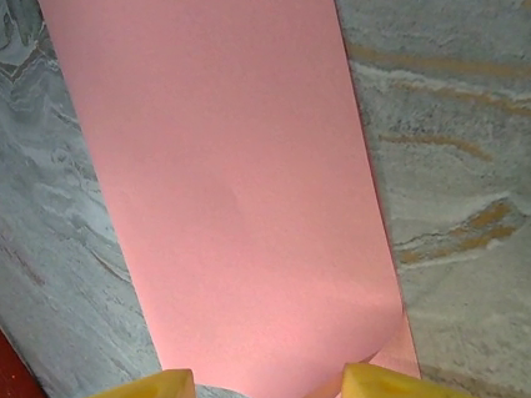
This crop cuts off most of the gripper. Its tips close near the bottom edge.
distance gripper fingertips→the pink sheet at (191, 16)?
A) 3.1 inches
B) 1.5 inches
A
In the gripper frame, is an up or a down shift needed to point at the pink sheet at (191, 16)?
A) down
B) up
B
